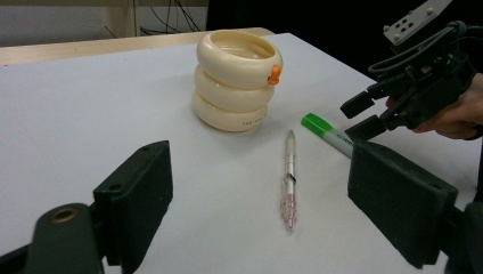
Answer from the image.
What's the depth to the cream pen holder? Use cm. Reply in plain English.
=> The scene depth at the cream pen holder is 25.2 centimetres.
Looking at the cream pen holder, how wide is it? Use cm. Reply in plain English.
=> The span of the cream pen holder from edge to edge is 9.6 centimetres.
